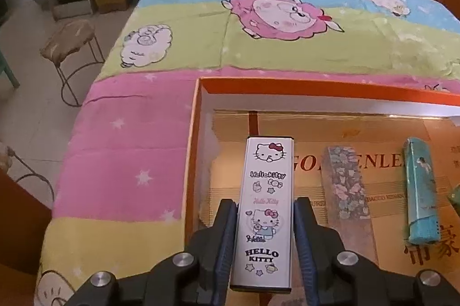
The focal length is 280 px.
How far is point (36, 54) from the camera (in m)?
1.127
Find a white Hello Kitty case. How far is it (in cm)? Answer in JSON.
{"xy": [265, 213], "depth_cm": 11.6}
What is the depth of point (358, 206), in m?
0.140
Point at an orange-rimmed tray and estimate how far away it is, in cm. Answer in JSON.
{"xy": [359, 86], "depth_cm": 18.3}
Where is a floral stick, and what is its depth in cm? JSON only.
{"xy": [344, 183], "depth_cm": 14.8}
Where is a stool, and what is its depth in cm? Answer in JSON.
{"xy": [69, 42], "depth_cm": 80.3}
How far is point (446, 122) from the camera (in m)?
0.214
